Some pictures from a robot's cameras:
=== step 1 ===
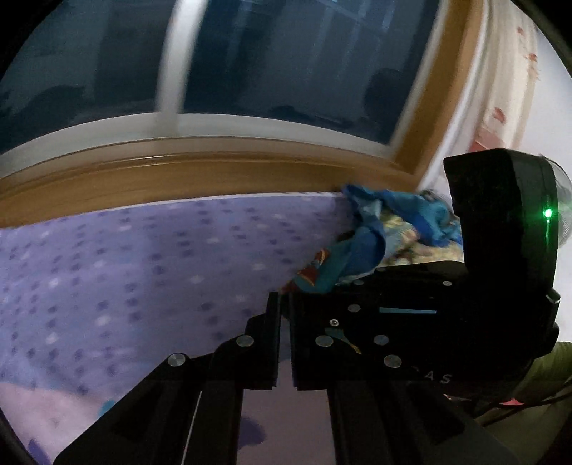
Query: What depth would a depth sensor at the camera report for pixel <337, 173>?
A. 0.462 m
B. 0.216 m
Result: A
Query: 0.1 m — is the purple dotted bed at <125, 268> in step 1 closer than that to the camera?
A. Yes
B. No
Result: B
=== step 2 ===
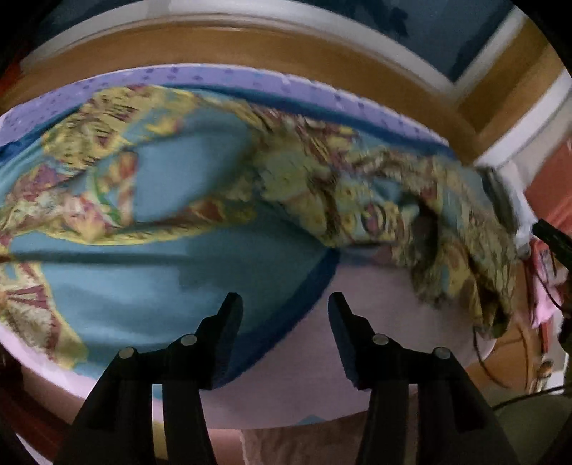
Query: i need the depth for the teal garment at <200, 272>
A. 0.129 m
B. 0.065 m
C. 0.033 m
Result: A
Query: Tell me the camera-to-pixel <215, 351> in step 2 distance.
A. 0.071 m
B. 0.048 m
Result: A
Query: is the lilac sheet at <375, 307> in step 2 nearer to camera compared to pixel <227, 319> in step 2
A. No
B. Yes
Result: A
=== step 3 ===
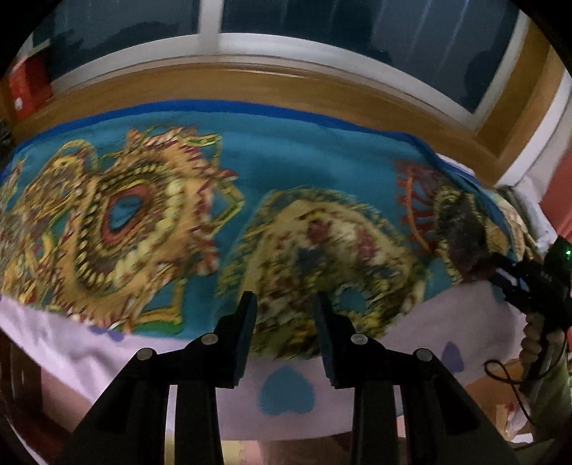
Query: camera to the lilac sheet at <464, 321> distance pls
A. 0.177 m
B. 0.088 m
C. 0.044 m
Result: A
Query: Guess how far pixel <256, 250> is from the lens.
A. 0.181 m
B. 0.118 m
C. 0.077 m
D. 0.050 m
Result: A
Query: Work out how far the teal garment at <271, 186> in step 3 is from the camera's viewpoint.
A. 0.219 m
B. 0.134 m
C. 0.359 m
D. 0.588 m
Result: A
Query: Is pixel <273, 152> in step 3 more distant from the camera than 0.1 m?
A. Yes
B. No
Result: A
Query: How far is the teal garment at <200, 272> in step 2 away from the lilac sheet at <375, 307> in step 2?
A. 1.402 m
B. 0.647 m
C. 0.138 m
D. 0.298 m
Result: C
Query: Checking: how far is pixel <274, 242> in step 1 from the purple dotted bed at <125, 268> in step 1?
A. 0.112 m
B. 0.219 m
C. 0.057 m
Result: B
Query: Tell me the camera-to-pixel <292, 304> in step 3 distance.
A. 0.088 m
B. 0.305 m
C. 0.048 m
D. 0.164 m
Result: D
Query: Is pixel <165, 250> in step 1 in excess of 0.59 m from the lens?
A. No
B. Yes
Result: A
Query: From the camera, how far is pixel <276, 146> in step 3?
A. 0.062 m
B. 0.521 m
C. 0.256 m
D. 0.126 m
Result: C
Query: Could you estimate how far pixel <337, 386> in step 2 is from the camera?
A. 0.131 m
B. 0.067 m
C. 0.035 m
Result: A
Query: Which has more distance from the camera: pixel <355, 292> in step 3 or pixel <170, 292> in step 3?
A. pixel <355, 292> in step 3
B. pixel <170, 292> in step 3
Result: A
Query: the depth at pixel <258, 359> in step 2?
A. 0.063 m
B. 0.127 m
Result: B
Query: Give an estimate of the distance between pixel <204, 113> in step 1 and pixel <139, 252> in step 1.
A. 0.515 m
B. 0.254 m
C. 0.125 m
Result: B
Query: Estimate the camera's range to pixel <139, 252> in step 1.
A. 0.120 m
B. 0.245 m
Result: B
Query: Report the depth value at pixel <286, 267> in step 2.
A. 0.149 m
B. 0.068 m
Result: A
